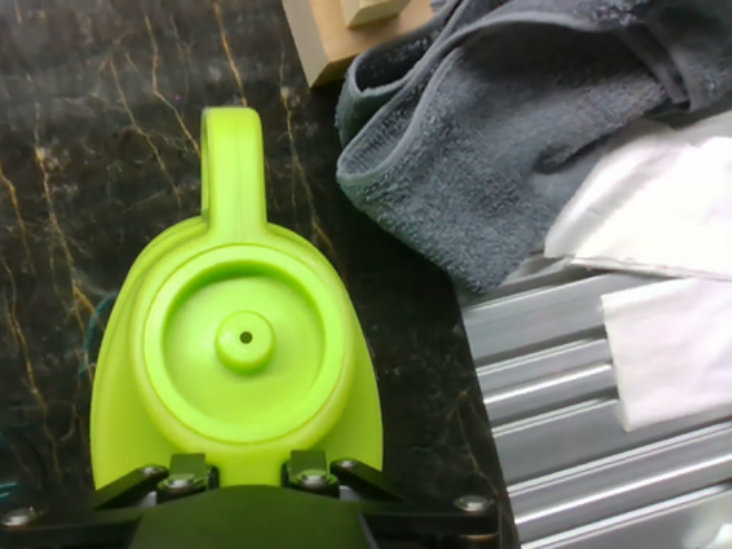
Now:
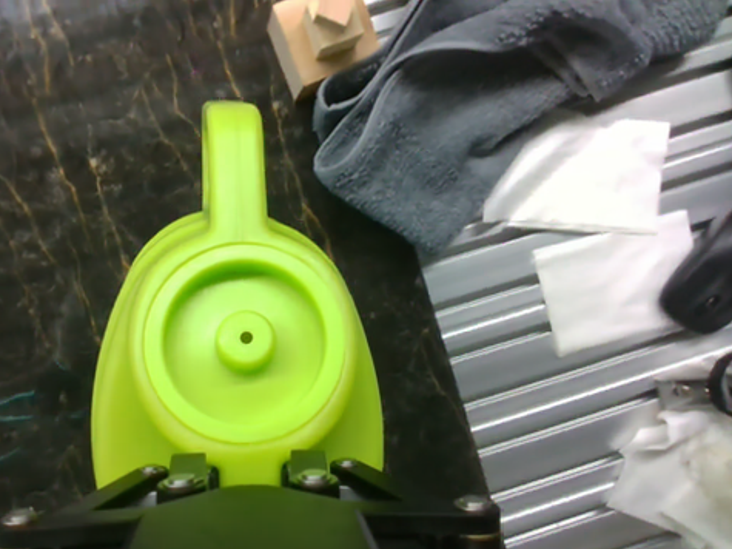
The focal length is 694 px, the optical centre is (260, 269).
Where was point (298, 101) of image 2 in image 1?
[315, 87]
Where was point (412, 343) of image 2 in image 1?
[445, 408]
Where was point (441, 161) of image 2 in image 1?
[499, 175]
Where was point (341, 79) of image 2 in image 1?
[378, 57]
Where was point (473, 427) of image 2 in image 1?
[518, 518]
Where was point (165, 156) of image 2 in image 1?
[137, 151]
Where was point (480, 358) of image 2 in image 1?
[529, 430]
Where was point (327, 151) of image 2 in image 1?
[355, 153]
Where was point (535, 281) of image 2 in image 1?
[601, 335]
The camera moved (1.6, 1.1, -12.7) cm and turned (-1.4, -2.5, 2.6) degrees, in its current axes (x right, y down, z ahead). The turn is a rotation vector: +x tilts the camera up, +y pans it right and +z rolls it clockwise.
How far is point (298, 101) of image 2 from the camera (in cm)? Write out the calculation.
Same point in image 1: (315, 87)
Lens distortion: small
With the camera's turn undone = (315, 87) rotated by (1.4, 2.5, -2.6) degrees = (337, 65)
Shift in x = 337 - 298 = 39 px
Pixels from centre = 337 - 260 = 77 px
Depth = (focal length * move right - pixels from centre * move ahead) / shift = (694 * 1.6 - 77 * (-12.7)) / 39 = (1110.4 - (-977.9)) / 39 = 2088.3 / 39 = 53.5 cm
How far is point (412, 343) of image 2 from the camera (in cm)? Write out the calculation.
Same point in image 1: (445, 408)
Lens distortion: small
With the camera's turn undone = (445, 408) rotated by (1.4, 2.5, -2.6) degrees = (483, 383)
Shift in x = 483 - 412 = 71 px
Pixels from centre = 483 - 260 = 223 px
Depth = (focal length * move right - pixels from centre * move ahead) / shift = (694 * 1.6 - 223 * (-12.7)) / 71 = (1110.4 - (-2832.1)) / 71 = 3942.5 / 71 = 55.5 cm
